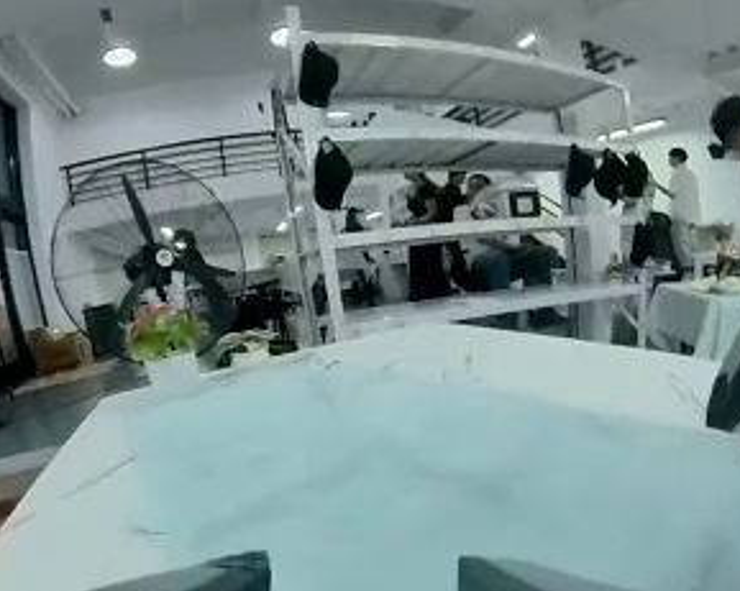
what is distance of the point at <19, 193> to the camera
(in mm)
Approx. 4708 mm.
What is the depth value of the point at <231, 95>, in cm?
Approx. 671.6 cm.
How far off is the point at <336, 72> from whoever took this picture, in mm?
Approx. 1449 mm.
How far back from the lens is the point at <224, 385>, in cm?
Approx. 54.8 cm.
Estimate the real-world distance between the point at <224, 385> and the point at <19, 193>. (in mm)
Approx. 6788 mm.
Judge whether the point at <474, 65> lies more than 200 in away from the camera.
No.
